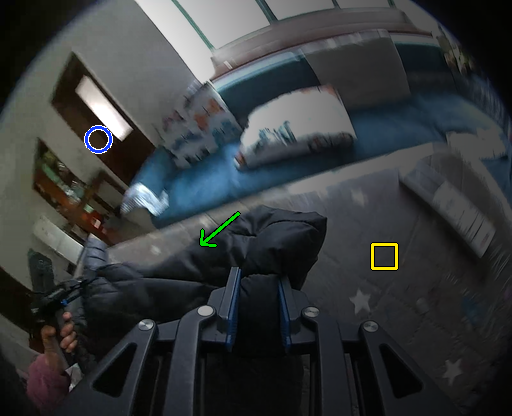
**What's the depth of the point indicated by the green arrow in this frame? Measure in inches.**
6.6 inches

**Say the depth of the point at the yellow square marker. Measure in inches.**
6.3 inches

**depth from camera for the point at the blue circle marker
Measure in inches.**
64.4 inches

